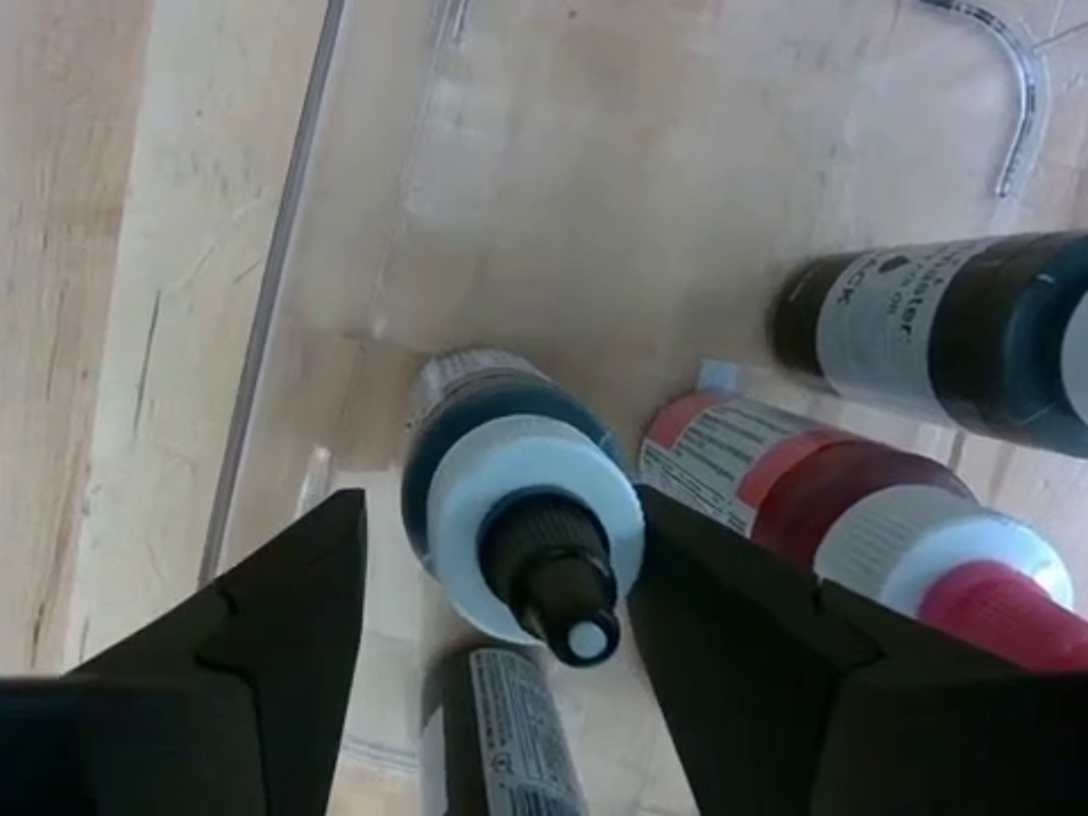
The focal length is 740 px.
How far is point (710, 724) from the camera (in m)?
0.078
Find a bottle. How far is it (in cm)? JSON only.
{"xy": [964, 332], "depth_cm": 11.9}
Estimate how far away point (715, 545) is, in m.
0.083
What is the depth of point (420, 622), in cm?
19.5
